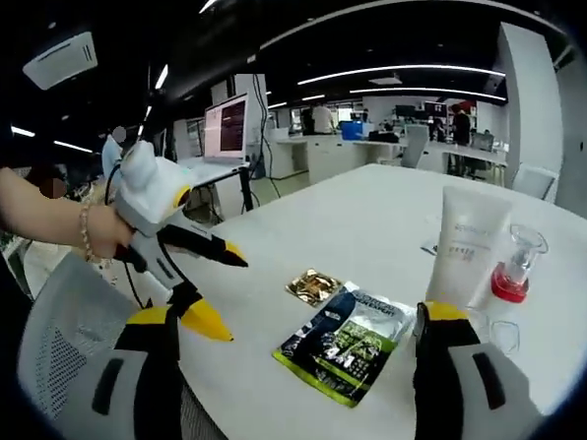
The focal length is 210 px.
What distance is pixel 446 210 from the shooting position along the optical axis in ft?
0.401

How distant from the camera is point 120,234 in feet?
0.508

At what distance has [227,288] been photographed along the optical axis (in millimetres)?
328

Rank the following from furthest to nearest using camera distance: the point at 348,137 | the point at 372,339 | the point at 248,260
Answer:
the point at 348,137, the point at 248,260, the point at 372,339

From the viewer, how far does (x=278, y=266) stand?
1.228 feet

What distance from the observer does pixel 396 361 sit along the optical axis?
0.173 meters

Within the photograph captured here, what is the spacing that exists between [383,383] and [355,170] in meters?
0.954

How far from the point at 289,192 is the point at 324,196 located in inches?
97.22

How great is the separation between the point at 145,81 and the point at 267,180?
121.04 inches

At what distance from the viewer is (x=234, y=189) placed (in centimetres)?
217.2

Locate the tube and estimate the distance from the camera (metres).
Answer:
[468,245], 0.114 metres

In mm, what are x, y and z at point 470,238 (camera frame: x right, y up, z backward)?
(131, -15, -113)

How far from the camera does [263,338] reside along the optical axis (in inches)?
9.24

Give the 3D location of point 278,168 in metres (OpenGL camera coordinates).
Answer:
(-0.286, 0.953, -3.795)

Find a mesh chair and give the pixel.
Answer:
(53, 334)

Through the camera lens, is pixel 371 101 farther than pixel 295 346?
Yes

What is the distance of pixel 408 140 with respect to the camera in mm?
1980

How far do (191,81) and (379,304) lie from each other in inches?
34.73

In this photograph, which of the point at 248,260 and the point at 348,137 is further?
the point at 348,137
